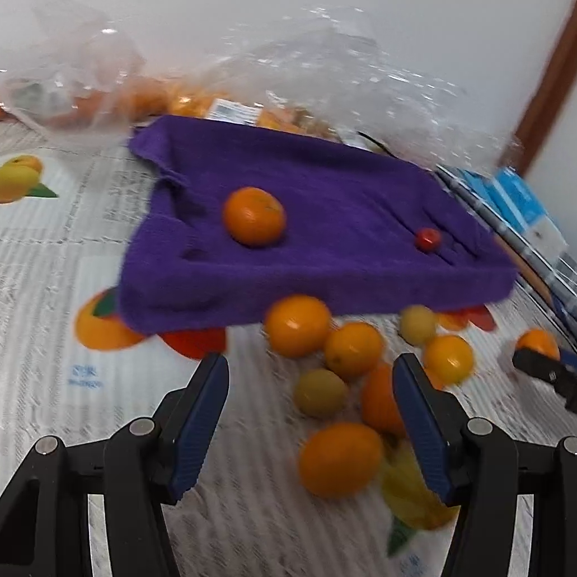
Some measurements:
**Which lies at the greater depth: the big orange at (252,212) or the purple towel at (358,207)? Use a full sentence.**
Of the big orange at (252,212) and the purple towel at (358,207), the more remote from the camera is the purple towel.

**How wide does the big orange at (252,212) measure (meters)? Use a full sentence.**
For the big orange at (252,212), the width is 0.041 m.

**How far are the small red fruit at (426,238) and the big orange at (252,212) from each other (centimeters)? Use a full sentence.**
Measured in 3D, the distance from the small red fruit at (426,238) to the big orange at (252,212) is 17.5 cm.

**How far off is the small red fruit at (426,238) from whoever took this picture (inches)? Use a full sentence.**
The distance from the camera to the small red fruit at (426,238) is 12.2 in.

